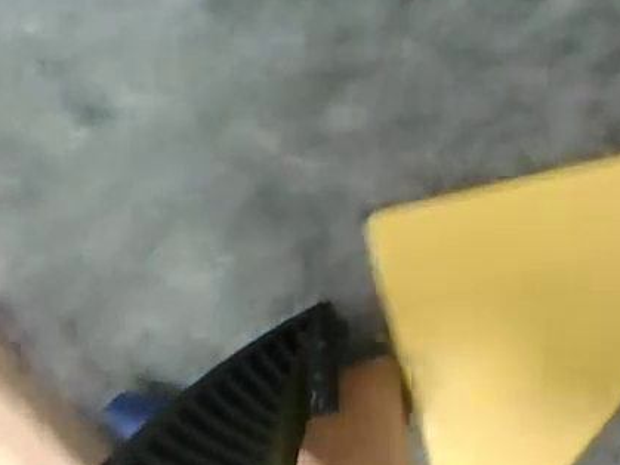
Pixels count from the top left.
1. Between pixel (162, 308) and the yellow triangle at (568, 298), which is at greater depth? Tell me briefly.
The farther one is pixel (162, 308).
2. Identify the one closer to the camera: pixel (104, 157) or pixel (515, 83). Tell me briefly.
Pixel (515, 83), I think.
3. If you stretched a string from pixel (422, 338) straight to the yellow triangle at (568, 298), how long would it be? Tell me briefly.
About 2.6cm apart.
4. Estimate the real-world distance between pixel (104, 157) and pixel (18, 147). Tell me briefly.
Around 1.6cm.
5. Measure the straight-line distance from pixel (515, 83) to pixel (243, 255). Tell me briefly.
roughly 5.6cm
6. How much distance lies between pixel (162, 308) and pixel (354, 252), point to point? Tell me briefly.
It's about 4.0cm.
